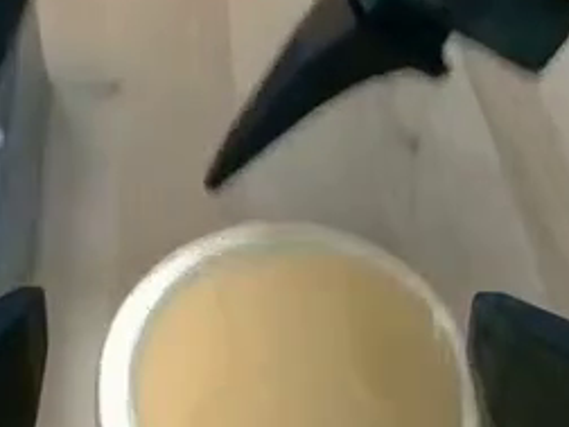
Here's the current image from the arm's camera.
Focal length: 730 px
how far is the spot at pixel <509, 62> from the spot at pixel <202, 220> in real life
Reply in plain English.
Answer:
Straight line: 0.116 m.
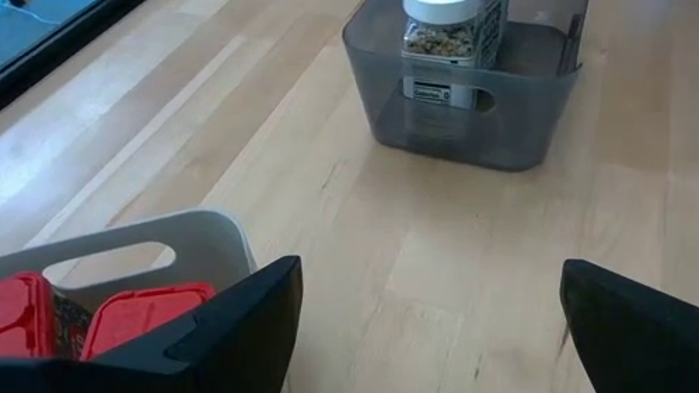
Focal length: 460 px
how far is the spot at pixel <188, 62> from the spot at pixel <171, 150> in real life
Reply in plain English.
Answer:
Straight line: 0.116 m.
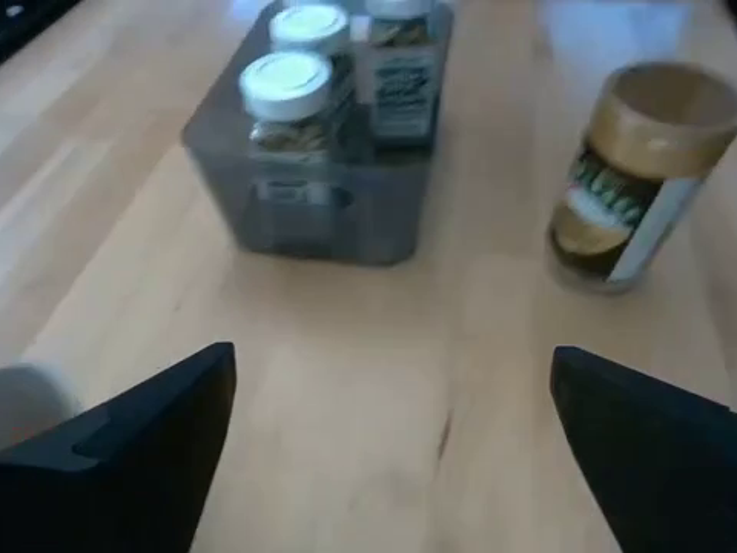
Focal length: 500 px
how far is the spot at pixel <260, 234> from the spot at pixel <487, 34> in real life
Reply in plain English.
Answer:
Straight line: 0.341 m.
